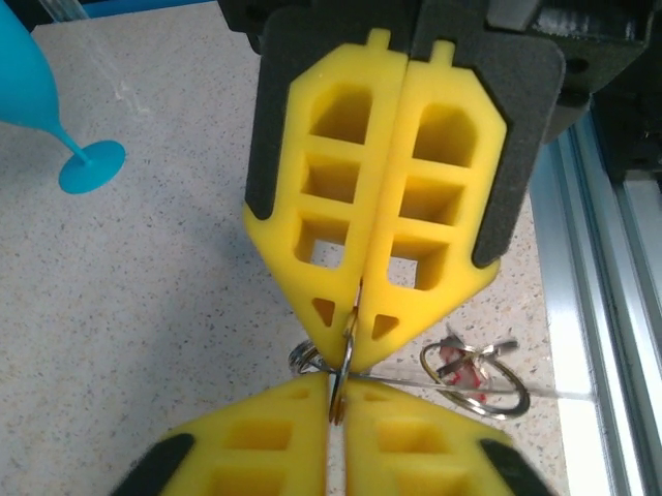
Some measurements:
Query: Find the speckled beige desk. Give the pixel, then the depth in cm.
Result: [155, 289], 32 cm
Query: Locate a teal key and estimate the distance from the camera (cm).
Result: I'd need a view that shows the teal key, and this one doesn't.
